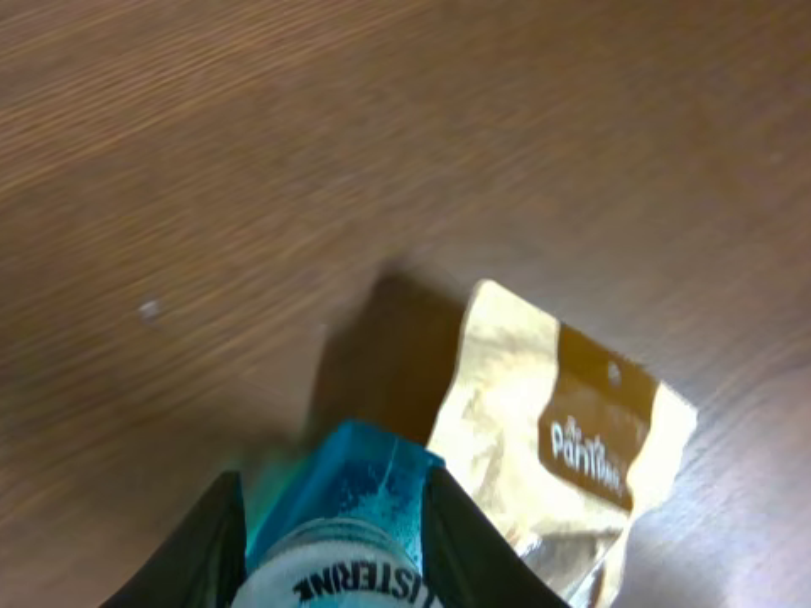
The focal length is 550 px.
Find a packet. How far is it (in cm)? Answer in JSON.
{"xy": [561, 431], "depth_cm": 24.3}
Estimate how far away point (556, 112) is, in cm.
28.1
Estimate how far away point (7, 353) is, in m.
0.206
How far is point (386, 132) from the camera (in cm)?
25.4
